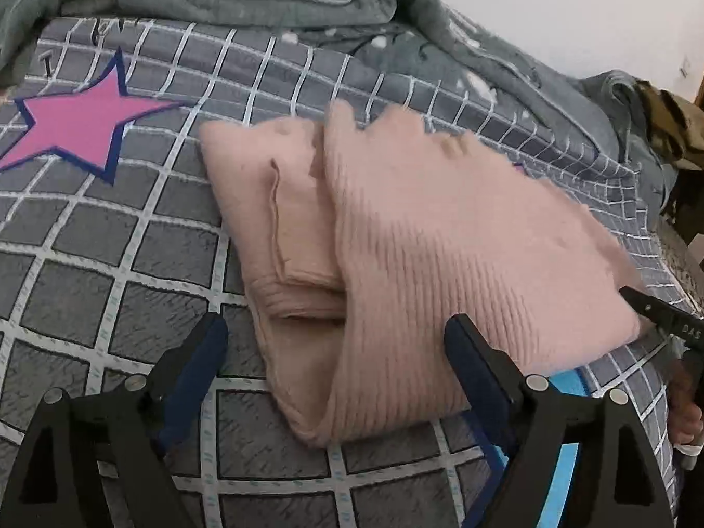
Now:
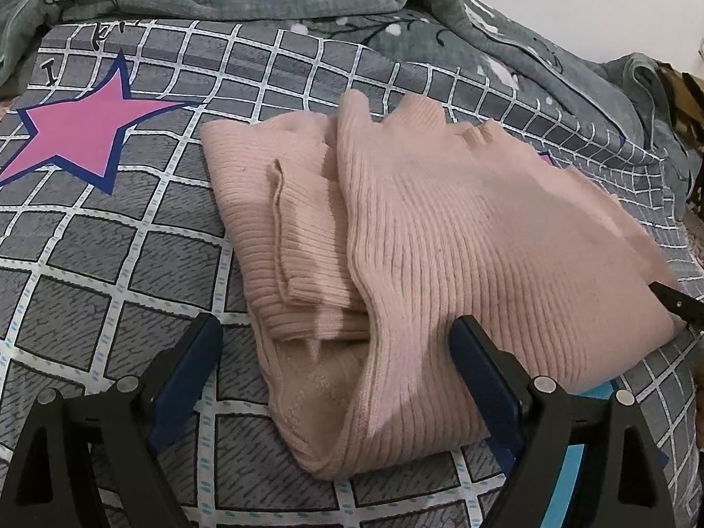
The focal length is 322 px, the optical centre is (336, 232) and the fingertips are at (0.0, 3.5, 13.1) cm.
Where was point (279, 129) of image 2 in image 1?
[270, 131]
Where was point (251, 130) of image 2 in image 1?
[244, 132]
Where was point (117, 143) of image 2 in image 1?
[116, 137]
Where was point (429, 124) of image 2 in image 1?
[408, 133]
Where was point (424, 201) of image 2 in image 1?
[403, 203]
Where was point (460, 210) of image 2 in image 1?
[437, 213]
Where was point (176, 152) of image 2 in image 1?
[173, 149]
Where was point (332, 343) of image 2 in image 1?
[323, 321]
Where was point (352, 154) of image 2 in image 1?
[337, 157]
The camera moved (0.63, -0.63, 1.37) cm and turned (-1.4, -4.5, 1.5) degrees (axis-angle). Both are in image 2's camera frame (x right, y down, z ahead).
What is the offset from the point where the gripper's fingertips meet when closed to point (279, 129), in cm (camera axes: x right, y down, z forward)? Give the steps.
Match in image 1: (270, 131)
Lens distortion: too large to triangulate
Estimated depth ≈ 19.2 cm
Right of the camera ≈ -3.6 cm
Down from the camera ≈ -6.5 cm
Offset = (right, down, depth) − fingertips = (-3.6, -6.5, 19.2) − (0.0, 3.5, 13.1) = (-3.6, -10.0, 6.1) cm
Between the fingers? no
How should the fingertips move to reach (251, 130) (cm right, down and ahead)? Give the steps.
Match in image 1: (244, 132)
Lens distortion: too large to triangulate
Estimated depth ≈ 17.3 cm
Right of the camera ≈ -4.9 cm
Down from the camera ≈ -5.8 cm
Offset = (right, down, depth) − fingertips = (-4.9, -5.8, 17.3) − (0.0, 3.5, 13.1) = (-4.9, -9.3, 4.2) cm
Between the fingers? no
